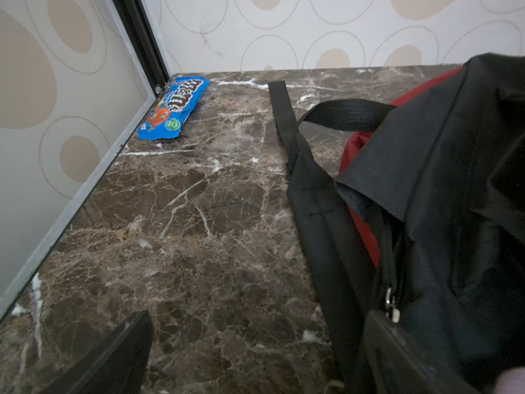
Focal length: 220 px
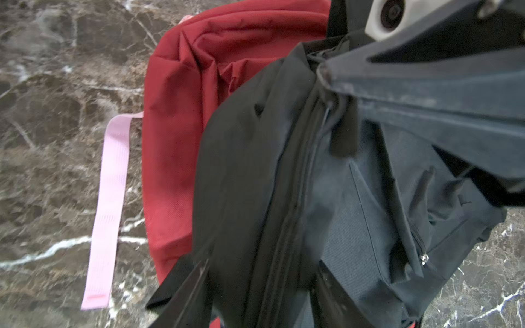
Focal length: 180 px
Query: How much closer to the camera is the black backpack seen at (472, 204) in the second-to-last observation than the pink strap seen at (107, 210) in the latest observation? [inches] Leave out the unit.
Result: 4.0
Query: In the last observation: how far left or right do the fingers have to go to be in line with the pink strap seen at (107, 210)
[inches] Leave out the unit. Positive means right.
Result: -7.4
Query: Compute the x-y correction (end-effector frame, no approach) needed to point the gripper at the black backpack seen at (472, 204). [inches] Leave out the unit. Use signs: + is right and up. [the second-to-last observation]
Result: [4.7, 1.1]
